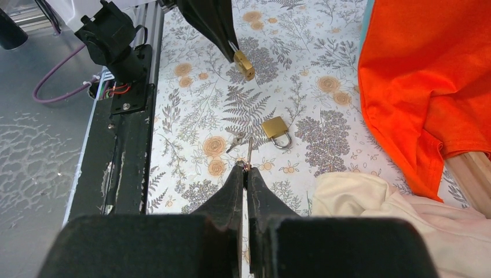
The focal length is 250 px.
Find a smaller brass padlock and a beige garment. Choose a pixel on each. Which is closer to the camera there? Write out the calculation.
Smaller brass padlock: at (275, 128), depth ~ 41.4 cm
Beige garment: at (353, 194), depth ~ 29.1 cm
Compare the depths: 29.1 < 41.4
Closer: beige garment
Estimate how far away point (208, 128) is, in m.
0.45
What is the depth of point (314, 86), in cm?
46.5
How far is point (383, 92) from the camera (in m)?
0.38
